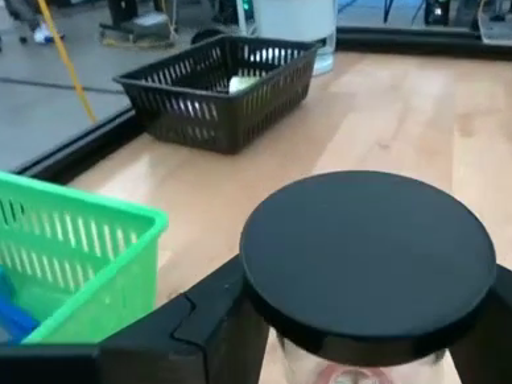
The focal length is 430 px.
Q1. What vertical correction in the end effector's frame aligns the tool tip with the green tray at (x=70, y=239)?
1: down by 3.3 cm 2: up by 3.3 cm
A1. 1: down by 3.3 cm

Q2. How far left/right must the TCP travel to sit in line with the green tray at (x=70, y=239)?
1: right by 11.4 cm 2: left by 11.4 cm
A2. 2: left by 11.4 cm

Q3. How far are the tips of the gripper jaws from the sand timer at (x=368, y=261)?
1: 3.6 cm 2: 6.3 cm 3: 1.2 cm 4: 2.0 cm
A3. 1: 3.6 cm

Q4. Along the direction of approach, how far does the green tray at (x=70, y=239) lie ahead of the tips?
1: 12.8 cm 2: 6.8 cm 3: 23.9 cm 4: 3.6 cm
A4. 2: 6.8 cm

